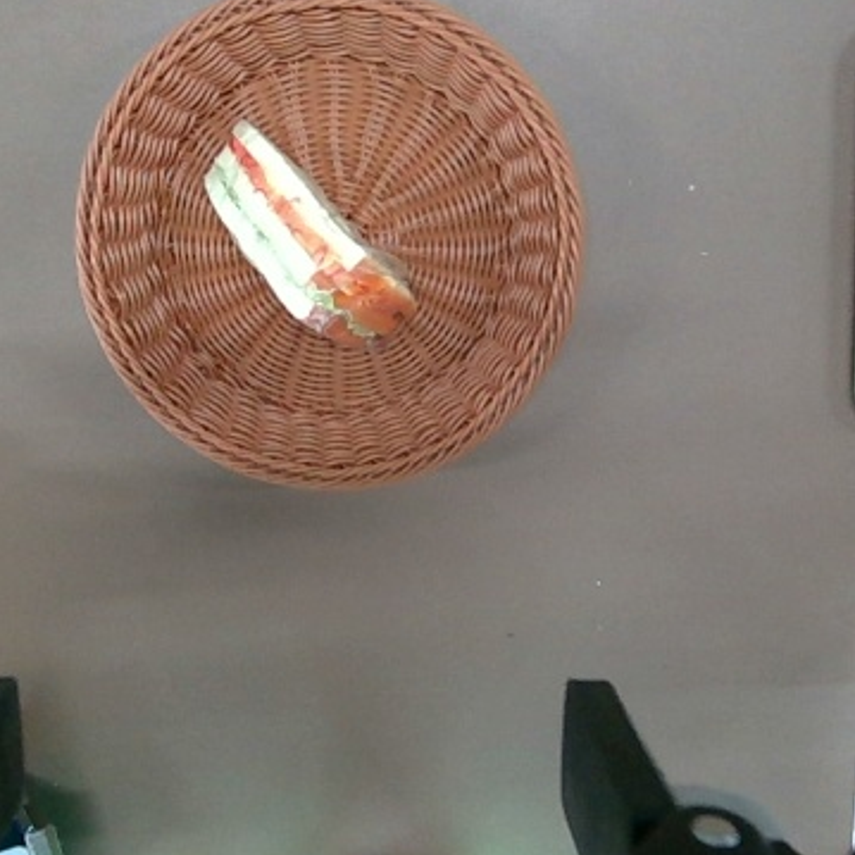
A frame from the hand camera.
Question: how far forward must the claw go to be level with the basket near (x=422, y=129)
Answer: 42.1 cm

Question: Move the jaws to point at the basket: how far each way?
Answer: Right: 4.7 cm / up: 14.6 cm

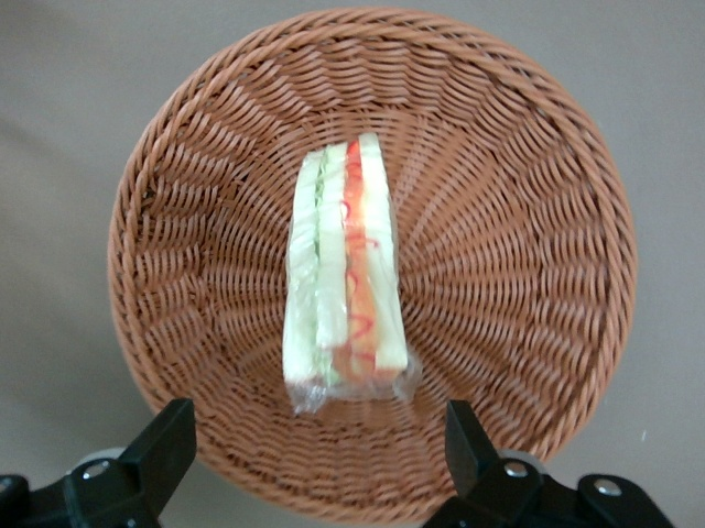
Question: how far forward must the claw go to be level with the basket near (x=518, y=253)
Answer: 11.0 cm

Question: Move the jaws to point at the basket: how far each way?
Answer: Right: 11.4 cm / up: 4.5 cm

